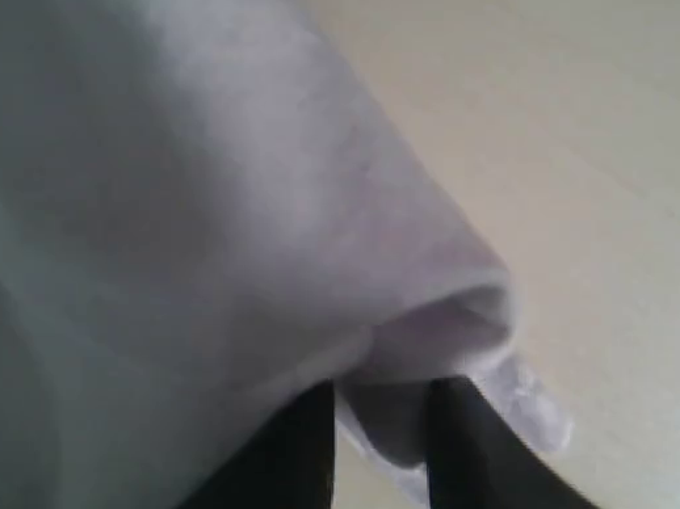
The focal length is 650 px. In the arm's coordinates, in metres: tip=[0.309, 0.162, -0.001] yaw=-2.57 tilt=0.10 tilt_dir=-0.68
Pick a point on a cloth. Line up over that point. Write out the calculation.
Cloth: at (204, 230)
Spot straight below the gripper: (375, 406)
Offset right in the picture ≈ -0.032 m
Offset up in the picture ≈ 0.032 m
Picture right, in the arm's axes = (cos(yaw), sin(yaw)) = (cos(-2.57), sin(-2.57)) = (-0.841, -0.541)
Picture up, in the arm's axes = (-sin(yaw), cos(yaw)) = (0.541, -0.841)
Move = offset right × picture right + offset up × picture up = -0.032 × (-0.841, -0.541) + 0.032 × (0.541, -0.841) = (0.044, -0.010) m
Goal = tip + move = (0.309, 0.162) + (0.044, -0.010) = (0.353, 0.152) m
Length of the move = √(0.044² + (-0.010)²) = 0.045 m
Already lined up (within 0.02 m)? 0.045 ≥ 0.02, so no
